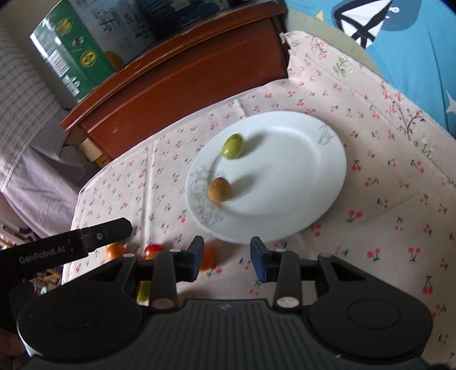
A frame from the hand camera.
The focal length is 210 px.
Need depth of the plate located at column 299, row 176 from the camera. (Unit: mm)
It's roughly 232 mm from the lens.
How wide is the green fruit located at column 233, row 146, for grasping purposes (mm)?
About 28 mm, judging by the image.
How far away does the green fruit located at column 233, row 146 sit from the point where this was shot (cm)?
It's 27.8 cm away.
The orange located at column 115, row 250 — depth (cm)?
Approximately 25.8 cm.
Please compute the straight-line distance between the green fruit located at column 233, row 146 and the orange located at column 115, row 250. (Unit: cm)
It comes to 21.7 cm.
